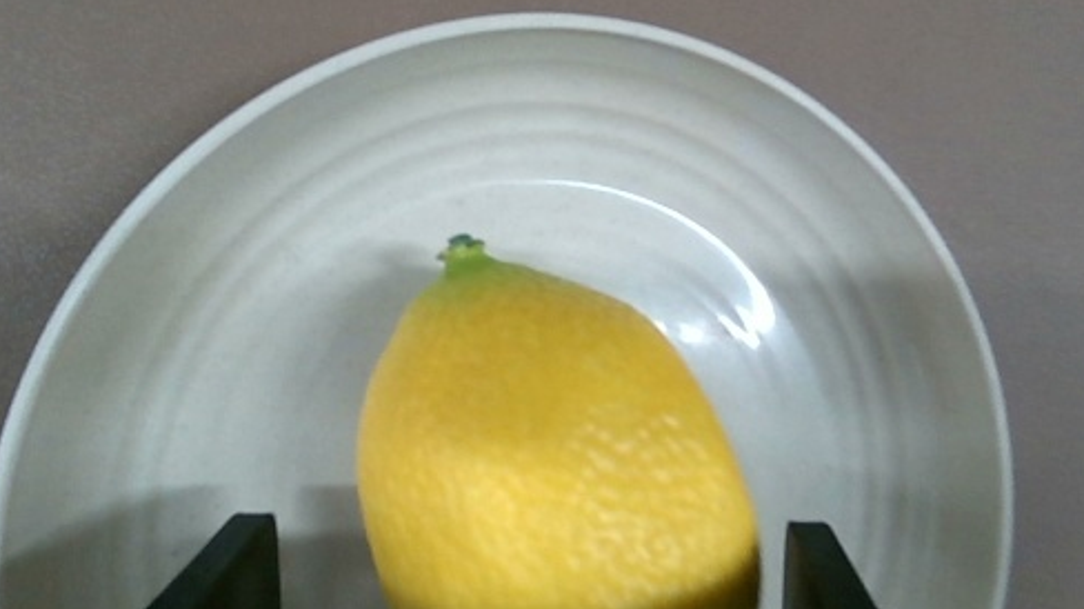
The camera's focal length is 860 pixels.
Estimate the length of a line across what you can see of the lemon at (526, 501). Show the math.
Actual span: about 6.1 cm
Endpoints: (358, 501), (749, 501)
Span in pixels = 749 - 358 = 391 px
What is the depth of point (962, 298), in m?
0.18
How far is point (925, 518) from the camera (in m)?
0.19
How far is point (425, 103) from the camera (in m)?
0.16
